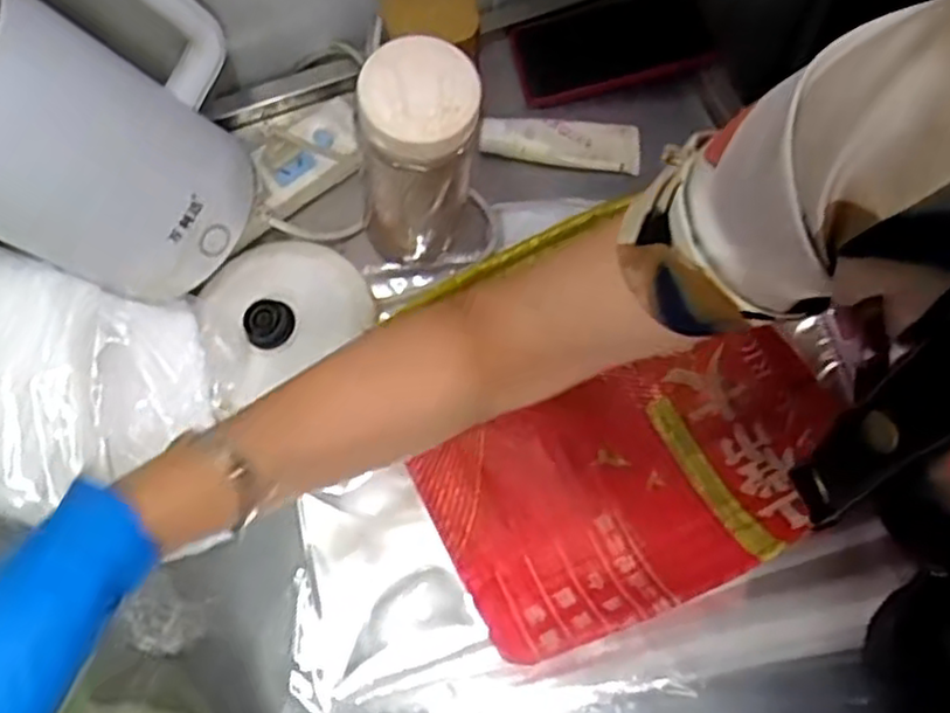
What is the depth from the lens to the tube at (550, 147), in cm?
65.6
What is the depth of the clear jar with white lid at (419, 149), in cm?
54.8
